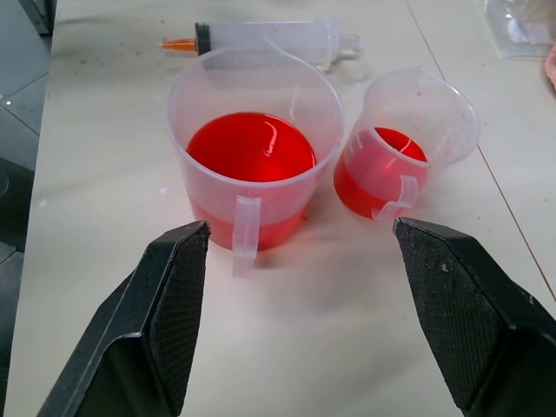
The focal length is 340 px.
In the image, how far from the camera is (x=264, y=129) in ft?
0.786

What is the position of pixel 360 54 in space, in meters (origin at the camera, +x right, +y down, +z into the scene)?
(0.090, -0.160, 0.356)

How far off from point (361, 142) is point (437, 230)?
15.7 centimetres

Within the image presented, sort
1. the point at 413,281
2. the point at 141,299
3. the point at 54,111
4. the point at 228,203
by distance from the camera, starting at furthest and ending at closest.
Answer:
the point at 54,111 → the point at 228,203 → the point at 413,281 → the point at 141,299

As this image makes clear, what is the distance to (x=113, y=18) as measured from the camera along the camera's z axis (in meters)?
0.333

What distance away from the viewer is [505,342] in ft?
0.191

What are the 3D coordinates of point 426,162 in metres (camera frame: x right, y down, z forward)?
(0.097, -0.028, 0.217)

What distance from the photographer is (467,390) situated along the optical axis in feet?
0.221

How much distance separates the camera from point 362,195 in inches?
9.88

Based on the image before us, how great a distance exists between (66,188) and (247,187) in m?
0.173

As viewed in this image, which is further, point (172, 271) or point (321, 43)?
point (321, 43)

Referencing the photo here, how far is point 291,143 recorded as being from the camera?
23.8 cm

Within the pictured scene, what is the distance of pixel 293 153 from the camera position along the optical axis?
0.237 meters

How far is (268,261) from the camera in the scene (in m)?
0.245

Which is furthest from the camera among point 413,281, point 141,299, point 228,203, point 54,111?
point 54,111

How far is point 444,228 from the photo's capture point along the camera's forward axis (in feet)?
0.283

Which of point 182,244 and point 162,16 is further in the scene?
point 162,16

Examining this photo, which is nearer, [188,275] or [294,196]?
[188,275]

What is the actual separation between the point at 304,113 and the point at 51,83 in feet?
0.740

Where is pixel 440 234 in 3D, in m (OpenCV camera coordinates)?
(0.039, 0.006, 0.079)

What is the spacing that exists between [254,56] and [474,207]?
22.5 centimetres

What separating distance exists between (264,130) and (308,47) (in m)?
0.139

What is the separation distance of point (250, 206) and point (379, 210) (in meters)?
0.128
